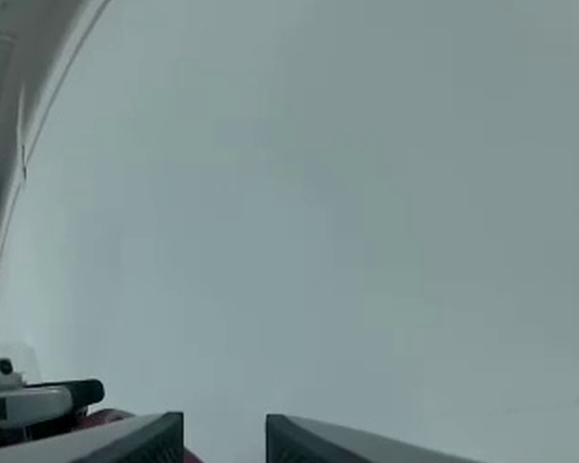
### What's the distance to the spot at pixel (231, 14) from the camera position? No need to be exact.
Approx. 330 mm

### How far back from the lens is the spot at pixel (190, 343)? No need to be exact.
Approx. 331 mm

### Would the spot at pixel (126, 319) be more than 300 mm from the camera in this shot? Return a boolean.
True

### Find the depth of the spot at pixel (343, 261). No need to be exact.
Approx. 244 mm

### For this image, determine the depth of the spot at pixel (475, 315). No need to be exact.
Approx. 191 mm

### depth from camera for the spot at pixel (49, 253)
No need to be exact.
Approx. 676 mm

